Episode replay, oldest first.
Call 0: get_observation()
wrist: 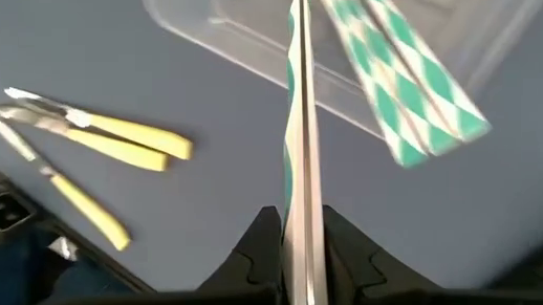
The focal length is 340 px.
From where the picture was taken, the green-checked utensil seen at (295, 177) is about 89 mm away.
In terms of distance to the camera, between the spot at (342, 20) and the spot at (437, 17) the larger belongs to the spot at (437, 17).
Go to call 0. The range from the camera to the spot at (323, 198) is 307 mm.
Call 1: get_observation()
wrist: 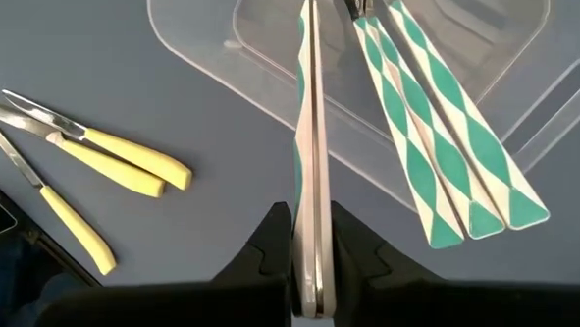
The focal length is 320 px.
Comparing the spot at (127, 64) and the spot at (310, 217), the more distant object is the spot at (127, 64).
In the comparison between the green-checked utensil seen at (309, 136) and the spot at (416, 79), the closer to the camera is the green-checked utensil seen at (309, 136).
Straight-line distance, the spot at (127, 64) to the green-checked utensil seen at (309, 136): 237 mm.
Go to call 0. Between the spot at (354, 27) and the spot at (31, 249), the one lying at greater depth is the spot at (31, 249).
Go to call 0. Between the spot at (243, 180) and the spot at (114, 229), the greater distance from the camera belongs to the spot at (114, 229).
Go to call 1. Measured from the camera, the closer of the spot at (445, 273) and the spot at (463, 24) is the spot at (463, 24).
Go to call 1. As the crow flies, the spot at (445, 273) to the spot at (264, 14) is 231 mm.
